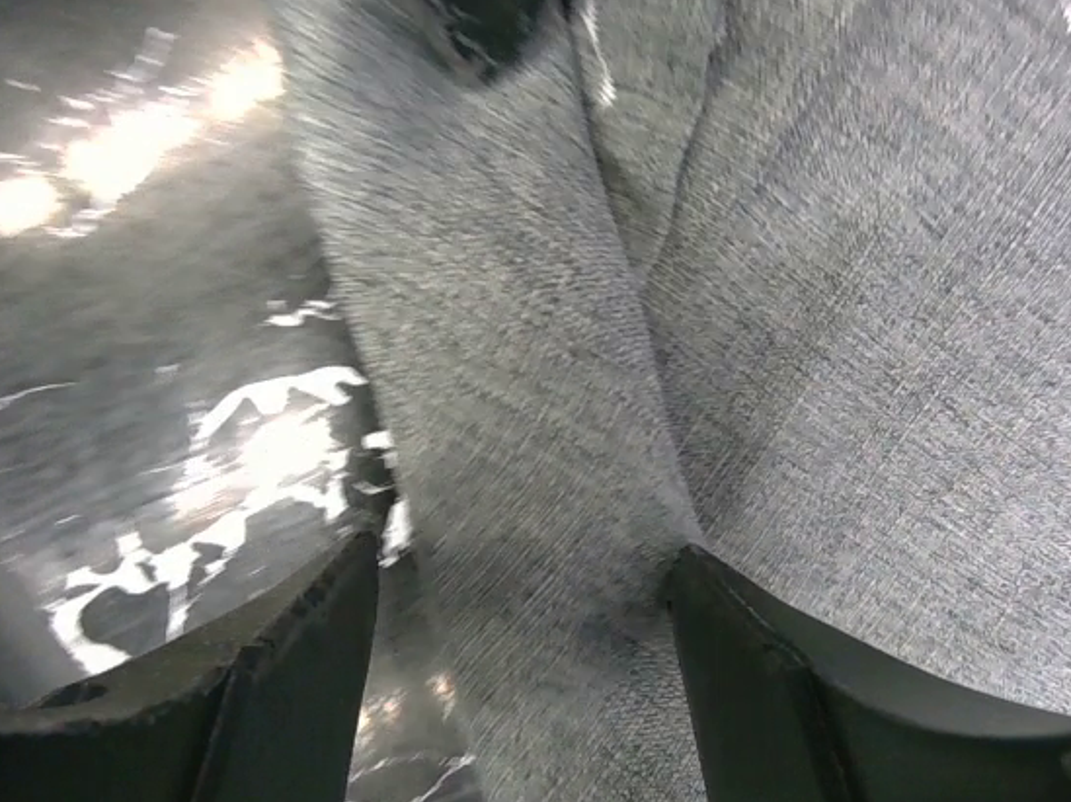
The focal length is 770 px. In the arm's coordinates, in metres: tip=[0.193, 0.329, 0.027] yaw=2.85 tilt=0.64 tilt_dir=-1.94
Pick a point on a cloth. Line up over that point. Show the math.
Cloth: at (757, 278)
Spot straight below the gripper: (515, 556)
Gap right in the picture ≈ 0.050 m
Gap up in the picture ≈ 0.053 m
Picture right, in the arm's axes = (cos(yaw), sin(yaw)) = (cos(2.85), sin(2.85)) = (-0.958, 0.287)
Picture up, in the arm's axes = (-sin(yaw), cos(yaw)) = (-0.287, -0.958)
Move = gap right × picture right + gap up × picture up = 0.050 × (-0.958, 0.287) + 0.053 × (-0.287, -0.958) = (-0.063, -0.036) m
New position = tip + move = (0.193, 0.329) + (-0.063, -0.036) = (0.130, 0.293) m
Length of the move = √((-0.063)² + (-0.036)²) = 0.073 m
Already lined up (within 0.02 m)? 0.073 ≥ 0.02, so no
